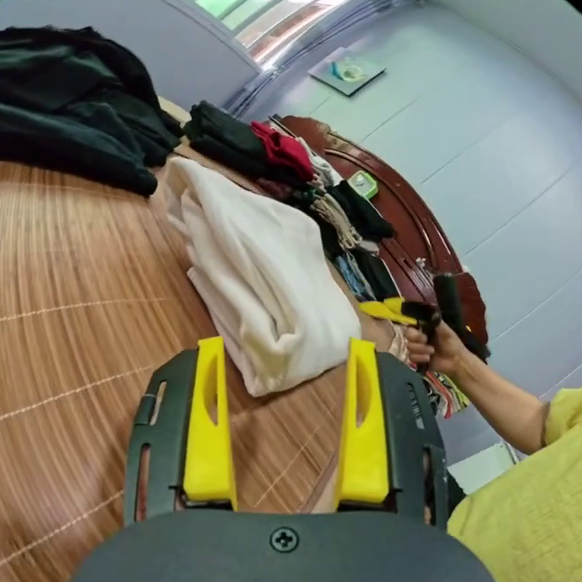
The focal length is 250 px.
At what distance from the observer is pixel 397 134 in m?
1.709

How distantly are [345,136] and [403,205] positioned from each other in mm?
789

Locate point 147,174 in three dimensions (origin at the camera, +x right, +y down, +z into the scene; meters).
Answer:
(-0.221, -0.195, 0.345)

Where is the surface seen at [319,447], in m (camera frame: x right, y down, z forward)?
(0.038, 0.196, 0.275)

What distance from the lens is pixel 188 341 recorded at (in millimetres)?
243

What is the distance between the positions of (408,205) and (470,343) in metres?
1.022

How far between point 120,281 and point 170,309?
0.204 ft

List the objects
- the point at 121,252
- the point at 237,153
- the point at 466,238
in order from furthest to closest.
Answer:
the point at 466,238, the point at 237,153, the point at 121,252

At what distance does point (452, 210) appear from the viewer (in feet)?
5.091

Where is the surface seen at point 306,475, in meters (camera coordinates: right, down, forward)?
(0.019, 0.202, 0.227)

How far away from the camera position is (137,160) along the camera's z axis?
35.6cm

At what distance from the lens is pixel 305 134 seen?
1977 mm

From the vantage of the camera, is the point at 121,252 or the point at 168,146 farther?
the point at 168,146

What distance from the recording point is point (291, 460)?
0.229 m

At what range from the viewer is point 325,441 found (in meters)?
0.293

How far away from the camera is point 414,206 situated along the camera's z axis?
1.639 meters

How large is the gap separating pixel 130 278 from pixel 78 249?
0.067 meters

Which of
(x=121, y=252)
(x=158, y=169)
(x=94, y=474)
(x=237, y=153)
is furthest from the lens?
(x=237, y=153)

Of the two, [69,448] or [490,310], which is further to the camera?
[490,310]

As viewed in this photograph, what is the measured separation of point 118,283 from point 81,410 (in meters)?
0.139

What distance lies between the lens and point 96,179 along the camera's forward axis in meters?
0.289

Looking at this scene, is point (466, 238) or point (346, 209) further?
point (466, 238)

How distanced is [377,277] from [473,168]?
1.349 m
